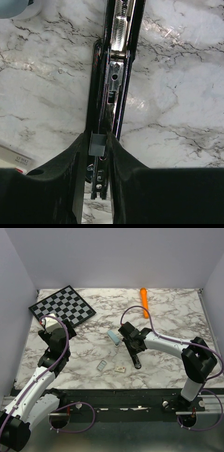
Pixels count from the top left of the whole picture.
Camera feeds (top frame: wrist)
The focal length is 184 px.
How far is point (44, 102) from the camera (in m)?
0.165
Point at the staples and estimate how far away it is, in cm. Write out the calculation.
Pixel: (97, 143)
Opposite edges: (96, 156), (99, 134)
Size in pixels = √((99 - 96)² + (156 - 134)²) = 22 px
Actual size ≈ 2.0 cm
Distance from the camera = focal length · actual size / size in pixels = 184 · 2.0 / 22 = 16.7 cm
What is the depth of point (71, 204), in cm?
8.5
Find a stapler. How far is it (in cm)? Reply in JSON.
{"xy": [115, 70], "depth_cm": 13.1}
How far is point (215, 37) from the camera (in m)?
0.150
